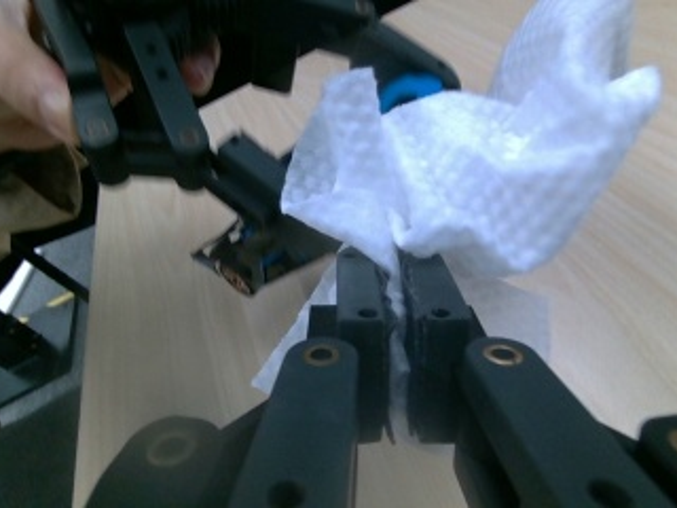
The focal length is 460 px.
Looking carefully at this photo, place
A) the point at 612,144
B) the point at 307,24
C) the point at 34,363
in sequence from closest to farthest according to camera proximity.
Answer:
the point at 612,144 → the point at 307,24 → the point at 34,363

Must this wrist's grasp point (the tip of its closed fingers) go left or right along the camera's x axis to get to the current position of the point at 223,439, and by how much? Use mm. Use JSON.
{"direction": "left", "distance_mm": 26}

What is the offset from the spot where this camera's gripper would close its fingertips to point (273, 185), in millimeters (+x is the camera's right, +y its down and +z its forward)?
(-28, -25, 11)

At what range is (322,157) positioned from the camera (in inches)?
4.24

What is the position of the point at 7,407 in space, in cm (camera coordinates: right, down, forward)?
(-91.7, 42.5, 128.1)

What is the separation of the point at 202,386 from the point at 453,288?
0.650ft

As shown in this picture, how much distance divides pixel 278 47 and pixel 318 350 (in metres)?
0.148

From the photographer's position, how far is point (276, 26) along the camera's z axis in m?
0.171

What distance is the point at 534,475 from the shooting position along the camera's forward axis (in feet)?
0.157

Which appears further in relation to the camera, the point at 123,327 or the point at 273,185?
the point at 123,327

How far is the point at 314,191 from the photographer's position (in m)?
0.108

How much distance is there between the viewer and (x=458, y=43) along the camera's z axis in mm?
405

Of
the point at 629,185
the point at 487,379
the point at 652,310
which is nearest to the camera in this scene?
the point at 487,379

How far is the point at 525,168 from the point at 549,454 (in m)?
0.063

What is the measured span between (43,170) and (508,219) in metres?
0.242

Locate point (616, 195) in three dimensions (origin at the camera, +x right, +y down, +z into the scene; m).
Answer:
(0.145, -0.030, 0.236)

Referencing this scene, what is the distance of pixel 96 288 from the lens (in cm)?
34.2

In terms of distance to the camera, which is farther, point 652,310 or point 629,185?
point 629,185

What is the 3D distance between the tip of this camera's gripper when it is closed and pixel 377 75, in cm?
9.4

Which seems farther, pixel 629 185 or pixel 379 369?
pixel 629 185

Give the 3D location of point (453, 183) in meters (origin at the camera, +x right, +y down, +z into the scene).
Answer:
(0.025, -0.015, 0.100)

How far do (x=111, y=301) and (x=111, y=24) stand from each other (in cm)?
22.8

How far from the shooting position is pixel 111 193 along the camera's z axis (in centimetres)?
44.2

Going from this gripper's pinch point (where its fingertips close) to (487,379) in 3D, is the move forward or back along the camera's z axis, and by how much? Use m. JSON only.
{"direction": "back", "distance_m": 0.050}

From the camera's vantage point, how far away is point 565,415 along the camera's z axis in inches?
2.16

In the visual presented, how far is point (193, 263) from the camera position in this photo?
321 millimetres

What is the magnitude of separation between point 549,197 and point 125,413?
24.3 centimetres
